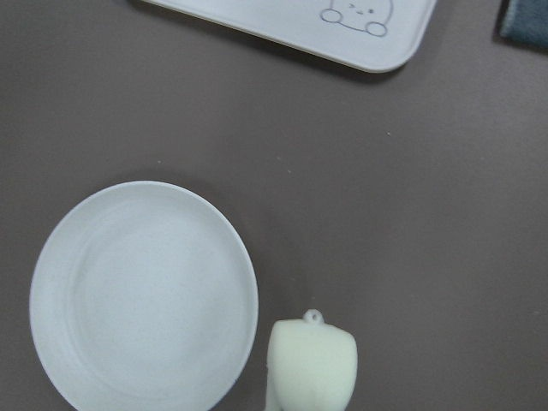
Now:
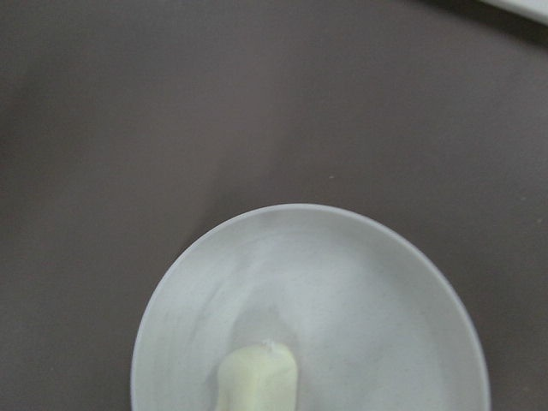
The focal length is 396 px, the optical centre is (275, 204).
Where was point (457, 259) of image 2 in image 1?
[259, 199]
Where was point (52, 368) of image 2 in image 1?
out of view
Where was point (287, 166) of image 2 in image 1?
[142, 151]
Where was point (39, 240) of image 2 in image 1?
out of view
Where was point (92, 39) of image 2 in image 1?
out of view
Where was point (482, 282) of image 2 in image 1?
[276, 212]
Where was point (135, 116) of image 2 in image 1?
[23, 127]
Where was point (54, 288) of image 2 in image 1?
out of view
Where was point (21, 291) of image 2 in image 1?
out of view
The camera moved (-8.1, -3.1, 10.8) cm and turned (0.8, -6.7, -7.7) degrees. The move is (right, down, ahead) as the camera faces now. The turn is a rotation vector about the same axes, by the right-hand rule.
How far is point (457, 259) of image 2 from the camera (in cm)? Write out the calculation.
In image 1: (259, 199)
Lens distortion: small
Without the rotation = (259, 199) rotated by (-0.8, 6.7, 7.7) degrees = (306, 206)
Parallax in x = 306 - 457 = -151 px
Pixels from centre = 306 - 275 = 31 px
Depth = (focal length · move right - pixels from centre · move ahead) / parallax = (396 · (-8.1) - 31 · 10.8) / (-151) = (-3207.6 - 334.8) / (-151) = -3542.4 / (-151) = 23.5 cm
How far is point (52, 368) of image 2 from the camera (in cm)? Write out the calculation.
In image 1: out of view, so can't triangulate
Depth by eye ≈ 29.5 cm
